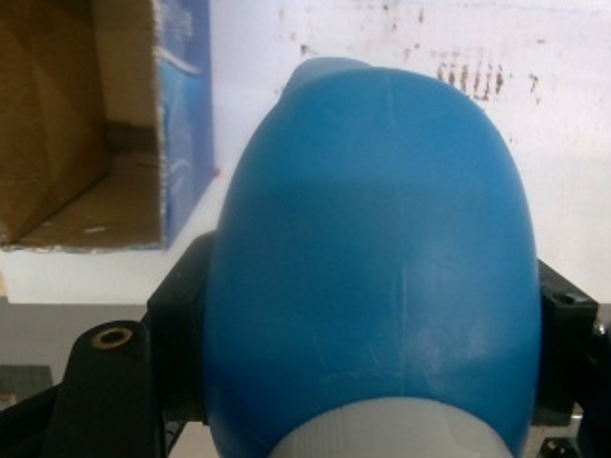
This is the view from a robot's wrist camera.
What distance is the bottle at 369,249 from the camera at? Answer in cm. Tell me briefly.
In camera coordinates, the bottle at 369,249 has a depth of 6.6 cm.

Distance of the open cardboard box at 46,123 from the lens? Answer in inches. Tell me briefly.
Measured from the camera, the open cardboard box at 46,123 is 10.7 in away.

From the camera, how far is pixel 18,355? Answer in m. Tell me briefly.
Pixel 18,355 sits 1.214 m from the camera.

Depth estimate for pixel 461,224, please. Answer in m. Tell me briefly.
Pixel 461,224 appears at a camera distance of 0.069 m.

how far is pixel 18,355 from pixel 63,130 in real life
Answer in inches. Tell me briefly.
Pixel 63,130 and pixel 18,355 are 48.1 in apart.

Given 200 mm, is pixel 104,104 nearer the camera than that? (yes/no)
No

